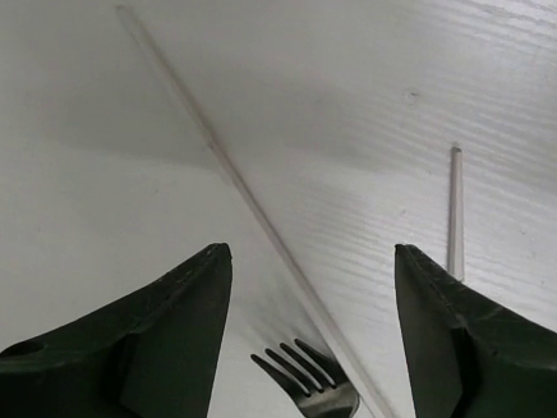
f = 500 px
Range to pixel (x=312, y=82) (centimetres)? 16.2 cm
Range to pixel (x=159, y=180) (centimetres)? 18.2 cm
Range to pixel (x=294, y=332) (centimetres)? 20.2 cm
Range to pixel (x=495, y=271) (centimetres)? 18.1 cm
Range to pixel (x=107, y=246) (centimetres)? 19.5 cm
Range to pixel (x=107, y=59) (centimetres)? 16.7 cm
